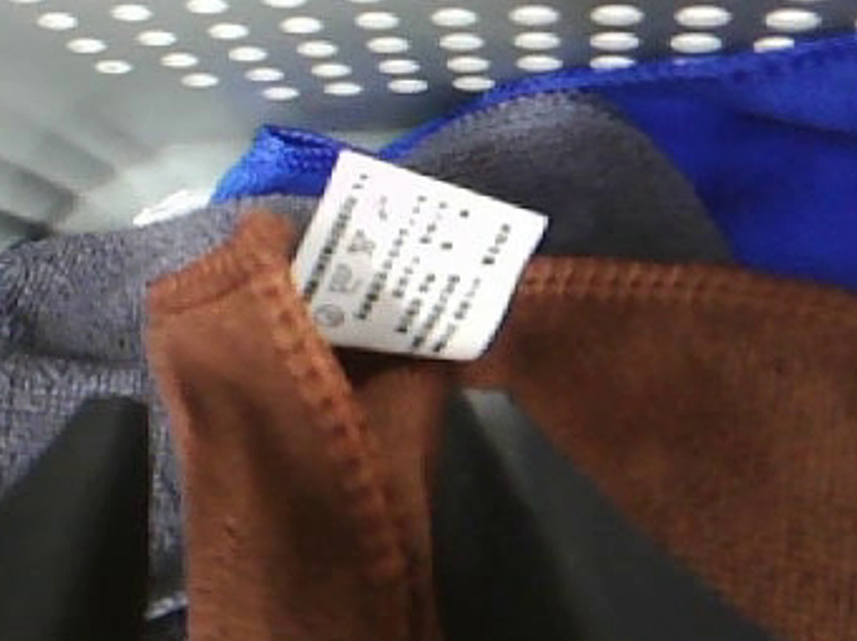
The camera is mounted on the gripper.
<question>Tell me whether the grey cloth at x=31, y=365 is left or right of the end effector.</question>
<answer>Left.</answer>
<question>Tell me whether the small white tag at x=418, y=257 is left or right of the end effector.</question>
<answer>Right.</answer>
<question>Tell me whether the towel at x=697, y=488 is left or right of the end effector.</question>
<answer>Right.</answer>
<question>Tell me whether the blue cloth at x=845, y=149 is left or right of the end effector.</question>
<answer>Right.</answer>
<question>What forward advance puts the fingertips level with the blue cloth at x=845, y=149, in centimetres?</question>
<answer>5.6 cm.</answer>
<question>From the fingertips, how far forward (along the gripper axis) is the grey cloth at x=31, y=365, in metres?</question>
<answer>0.057 m.</answer>
